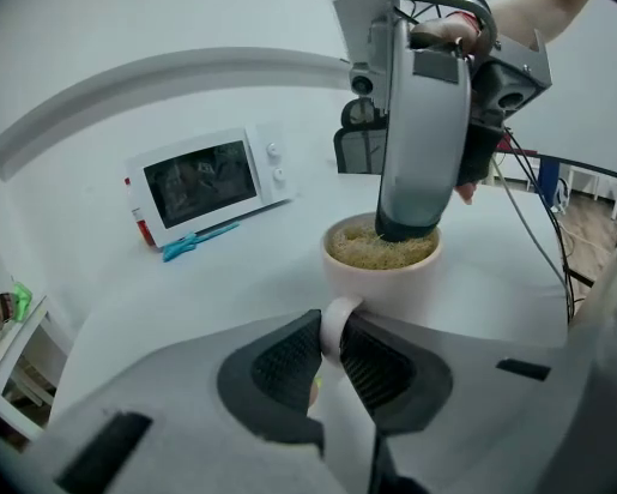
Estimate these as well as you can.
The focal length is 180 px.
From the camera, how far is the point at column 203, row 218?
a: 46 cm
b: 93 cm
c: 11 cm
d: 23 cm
a
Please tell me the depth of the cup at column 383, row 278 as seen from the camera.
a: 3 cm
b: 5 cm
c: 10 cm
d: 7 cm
c
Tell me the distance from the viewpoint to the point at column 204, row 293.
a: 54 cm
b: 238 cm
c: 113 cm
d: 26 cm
d
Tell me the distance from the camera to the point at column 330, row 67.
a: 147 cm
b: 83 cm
b
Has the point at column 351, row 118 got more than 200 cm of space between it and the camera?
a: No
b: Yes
a
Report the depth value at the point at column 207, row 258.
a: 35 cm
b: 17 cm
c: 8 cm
a
